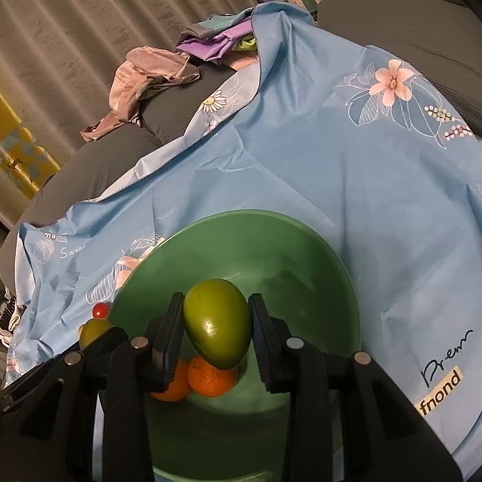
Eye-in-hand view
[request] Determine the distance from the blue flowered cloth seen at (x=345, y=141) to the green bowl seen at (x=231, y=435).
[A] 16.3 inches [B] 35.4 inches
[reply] A
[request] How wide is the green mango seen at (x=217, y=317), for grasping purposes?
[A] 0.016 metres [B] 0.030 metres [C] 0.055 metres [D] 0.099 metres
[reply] B
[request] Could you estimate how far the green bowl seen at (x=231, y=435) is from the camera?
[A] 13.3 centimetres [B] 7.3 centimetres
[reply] A
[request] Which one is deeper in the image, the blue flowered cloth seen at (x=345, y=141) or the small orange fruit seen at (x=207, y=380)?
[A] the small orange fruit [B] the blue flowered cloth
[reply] B
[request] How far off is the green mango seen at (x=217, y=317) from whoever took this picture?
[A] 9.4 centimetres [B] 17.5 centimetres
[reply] A
